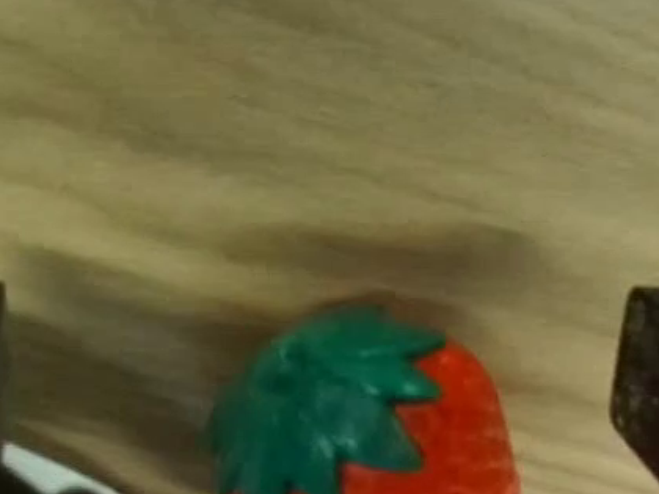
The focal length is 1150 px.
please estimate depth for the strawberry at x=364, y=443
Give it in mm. I'd estimate 174 mm.
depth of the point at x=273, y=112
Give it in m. 0.179 m or so.
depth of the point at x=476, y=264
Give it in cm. Somewhere near 19.8 cm.
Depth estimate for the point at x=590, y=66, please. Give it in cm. Roughly 18.6 cm.
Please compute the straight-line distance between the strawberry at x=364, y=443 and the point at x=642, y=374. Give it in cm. Best guess: 3.9 cm.
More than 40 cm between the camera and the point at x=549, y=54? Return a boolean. False
